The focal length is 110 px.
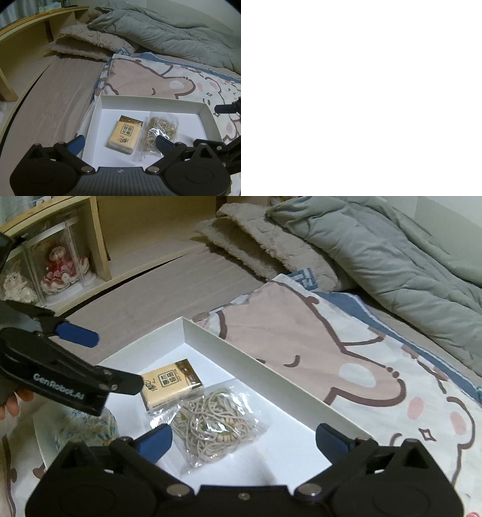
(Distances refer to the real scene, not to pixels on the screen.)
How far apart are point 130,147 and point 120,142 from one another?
0.91 inches

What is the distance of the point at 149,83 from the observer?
1.275 feet

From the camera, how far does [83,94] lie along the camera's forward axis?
366 millimetres

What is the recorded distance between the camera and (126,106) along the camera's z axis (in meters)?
0.296

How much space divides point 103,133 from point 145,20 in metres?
0.732

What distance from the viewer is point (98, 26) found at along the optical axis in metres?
0.424

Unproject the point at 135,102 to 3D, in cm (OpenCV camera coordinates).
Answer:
(3.9, -2.0, 28.5)

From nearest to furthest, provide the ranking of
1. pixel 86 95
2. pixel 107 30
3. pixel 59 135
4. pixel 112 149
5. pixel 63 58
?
pixel 112 149, pixel 59 135, pixel 86 95, pixel 107 30, pixel 63 58

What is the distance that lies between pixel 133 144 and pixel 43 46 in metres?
0.937

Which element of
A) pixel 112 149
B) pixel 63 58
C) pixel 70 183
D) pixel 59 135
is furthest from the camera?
pixel 63 58

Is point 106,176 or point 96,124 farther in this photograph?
point 96,124

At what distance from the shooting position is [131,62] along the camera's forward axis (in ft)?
1.384

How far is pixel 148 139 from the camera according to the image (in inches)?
8.79

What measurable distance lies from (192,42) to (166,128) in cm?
68.8

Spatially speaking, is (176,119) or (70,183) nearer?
(70,183)

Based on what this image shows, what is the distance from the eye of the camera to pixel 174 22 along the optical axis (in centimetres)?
64.8

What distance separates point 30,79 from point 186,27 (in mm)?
1185

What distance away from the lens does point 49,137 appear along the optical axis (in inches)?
10.14

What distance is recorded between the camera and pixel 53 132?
26.8 cm

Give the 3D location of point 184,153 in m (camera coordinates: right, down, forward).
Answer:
(0.055, 0.037, 0.080)

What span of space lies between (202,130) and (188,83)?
212mm

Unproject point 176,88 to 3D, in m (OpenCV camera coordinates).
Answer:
(0.207, -0.080, 0.374)

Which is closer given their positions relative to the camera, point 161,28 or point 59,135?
point 59,135
